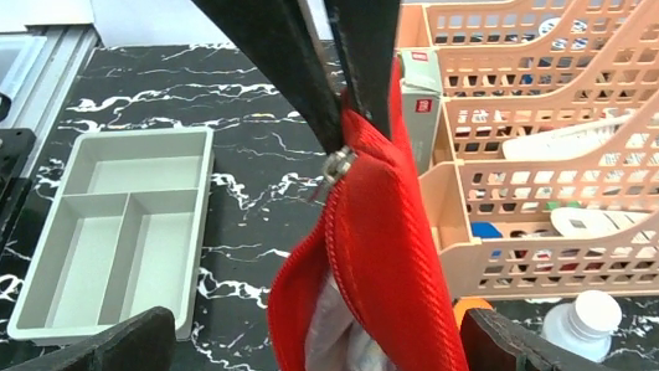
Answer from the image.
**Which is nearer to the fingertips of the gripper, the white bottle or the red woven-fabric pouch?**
The red woven-fabric pouch.

